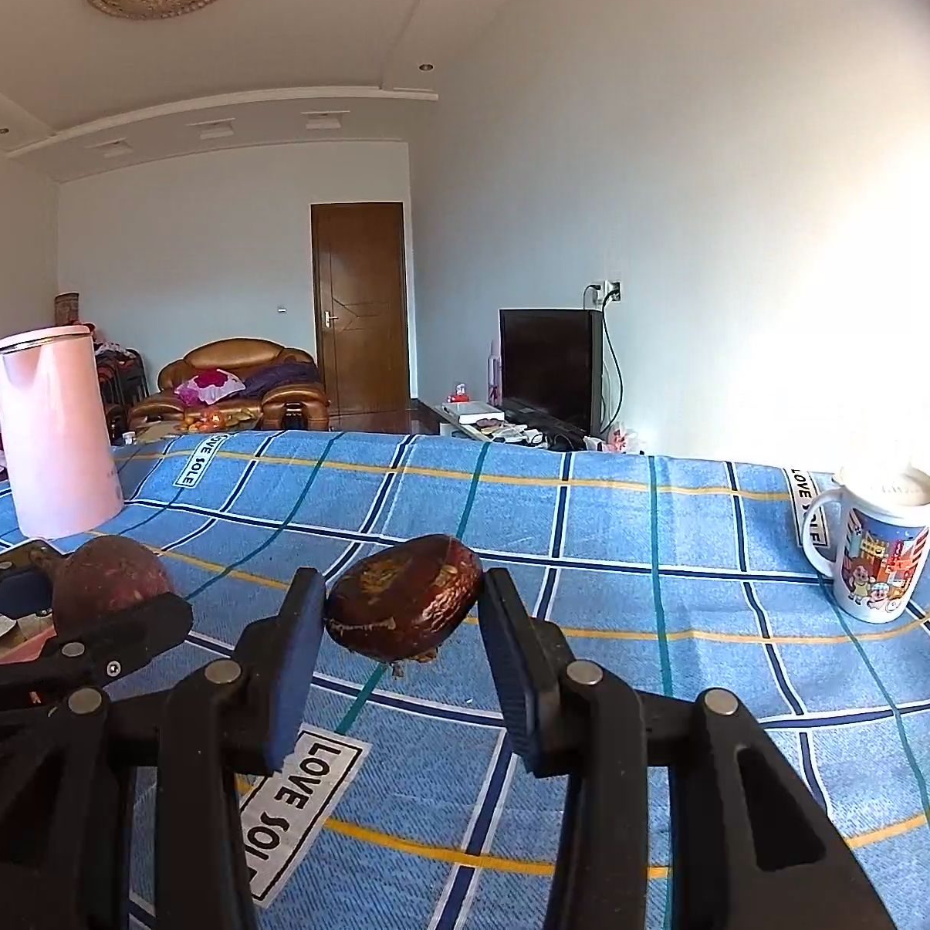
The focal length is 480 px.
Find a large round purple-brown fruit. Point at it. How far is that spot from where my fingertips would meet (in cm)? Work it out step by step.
Where the fingertips would meet: pixel (402, 589), depth ≈ 12.9 cm
Large round purple-brown fruit: pixel (403, 596), depth ≈ 10.9 cm
Forward = object depth - fingertip depth = 10.9 - 12.9 = -2.0 cm
Right of the fingertips ≈ 0.0 cm
Down from the fingertips ≈ -0.4 cm
Straight-line distance = √(forward² + right² + down²) = √((-2.0)² + 0.0² + (-0.4)²) = 2.0 cm
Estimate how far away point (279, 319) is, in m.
4.166
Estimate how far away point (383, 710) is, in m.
0.212
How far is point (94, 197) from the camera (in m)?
3.368
